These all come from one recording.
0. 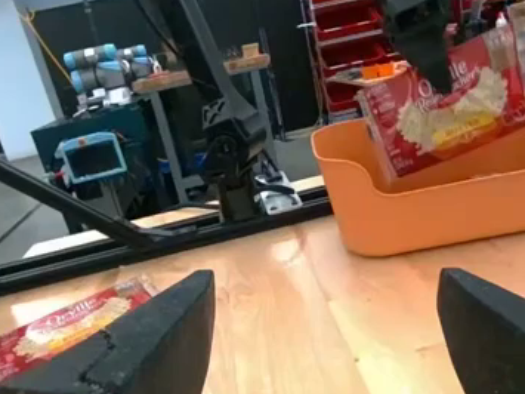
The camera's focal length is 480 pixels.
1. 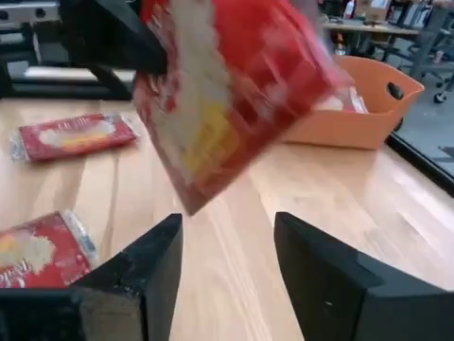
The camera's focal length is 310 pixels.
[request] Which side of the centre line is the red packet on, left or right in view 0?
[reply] Left.
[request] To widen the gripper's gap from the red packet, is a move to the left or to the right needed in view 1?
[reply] Right.
